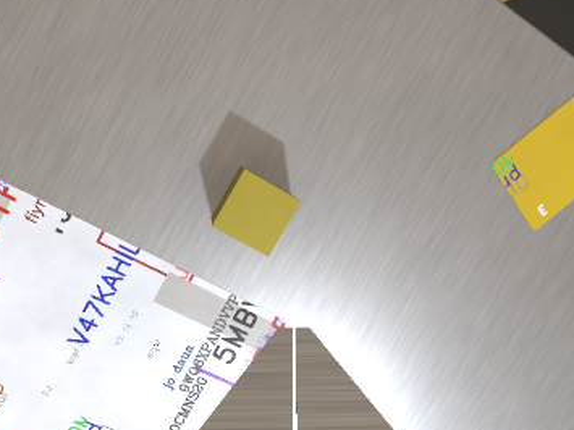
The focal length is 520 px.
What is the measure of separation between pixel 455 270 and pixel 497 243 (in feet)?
0.105

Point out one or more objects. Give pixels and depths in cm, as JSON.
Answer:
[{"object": "cube", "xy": [254, 210], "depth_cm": 26.1}, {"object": "card", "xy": [563, 155], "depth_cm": 31.8}]

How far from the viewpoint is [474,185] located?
313mm

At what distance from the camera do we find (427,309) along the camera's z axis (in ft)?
1.049

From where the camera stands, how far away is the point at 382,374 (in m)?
0.321

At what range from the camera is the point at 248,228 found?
0.262 metres

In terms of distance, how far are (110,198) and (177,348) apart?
3.67 inches

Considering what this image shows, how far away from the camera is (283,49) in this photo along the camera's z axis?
0.284 meters

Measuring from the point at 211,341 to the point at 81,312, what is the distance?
7.3cm

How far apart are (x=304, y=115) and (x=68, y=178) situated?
0.131 meters

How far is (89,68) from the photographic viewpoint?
272 millimetres

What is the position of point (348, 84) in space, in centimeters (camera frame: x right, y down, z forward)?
(3.5, -7.4, 29.2)

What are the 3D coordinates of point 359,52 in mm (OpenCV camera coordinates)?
(41, -91, 291)

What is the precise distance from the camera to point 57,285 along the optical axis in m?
0.284

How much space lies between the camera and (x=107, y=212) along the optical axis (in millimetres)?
283
